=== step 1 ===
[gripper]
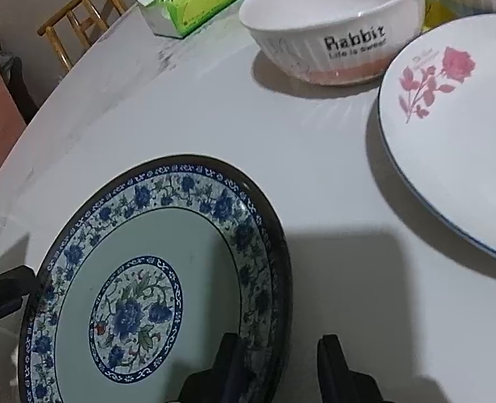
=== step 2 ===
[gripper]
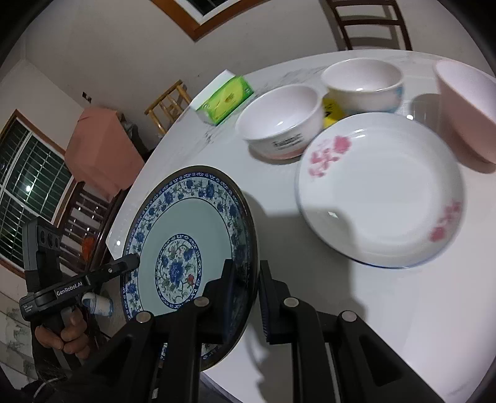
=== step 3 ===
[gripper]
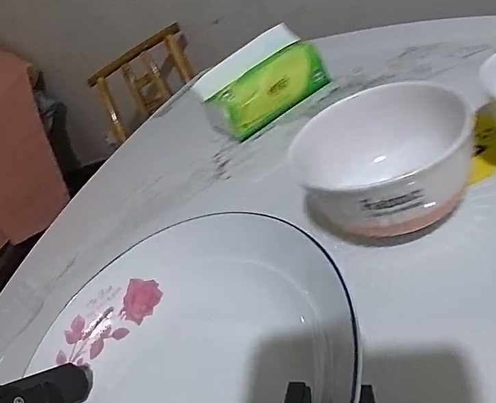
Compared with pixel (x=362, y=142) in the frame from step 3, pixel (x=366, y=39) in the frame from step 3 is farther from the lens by 27.5 cm.
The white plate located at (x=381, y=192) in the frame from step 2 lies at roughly 14.7 cm from the camera.
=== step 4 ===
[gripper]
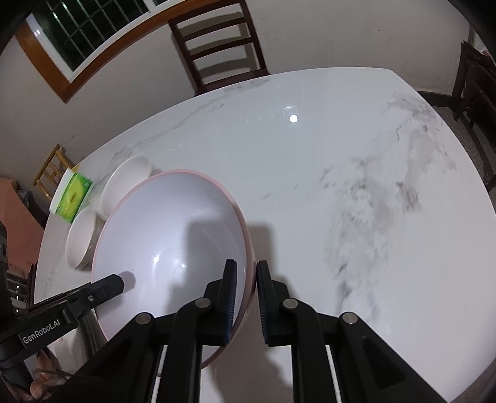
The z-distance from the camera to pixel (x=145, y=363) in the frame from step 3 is 18.0 cm.
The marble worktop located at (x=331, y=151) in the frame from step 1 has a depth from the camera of 18.8 cm.
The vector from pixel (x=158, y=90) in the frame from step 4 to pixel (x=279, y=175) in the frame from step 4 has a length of 102.1 cm.
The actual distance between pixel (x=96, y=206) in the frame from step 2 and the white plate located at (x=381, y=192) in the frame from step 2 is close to 308.1 cm.
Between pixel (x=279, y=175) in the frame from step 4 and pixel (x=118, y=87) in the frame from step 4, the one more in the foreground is pixel (x=279, y=175) in the frame from step 4.
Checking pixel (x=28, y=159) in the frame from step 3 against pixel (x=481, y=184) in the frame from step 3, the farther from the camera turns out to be pixel (x=28, y=159) in the frame from step 3.
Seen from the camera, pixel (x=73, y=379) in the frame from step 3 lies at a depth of 16.7 cm.
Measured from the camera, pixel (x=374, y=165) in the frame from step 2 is 16.3 cm away.
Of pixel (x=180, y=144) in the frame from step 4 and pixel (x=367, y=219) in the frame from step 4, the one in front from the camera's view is pixel (x=367, y=219) in the frame from step 4.
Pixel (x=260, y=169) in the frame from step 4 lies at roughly 26.5 cm from the camera.
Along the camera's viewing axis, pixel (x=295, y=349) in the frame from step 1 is 13.7 cm out.
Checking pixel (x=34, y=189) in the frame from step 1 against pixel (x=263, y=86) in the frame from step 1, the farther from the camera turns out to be pixel (x=34, y=189) in the frame from step 1.
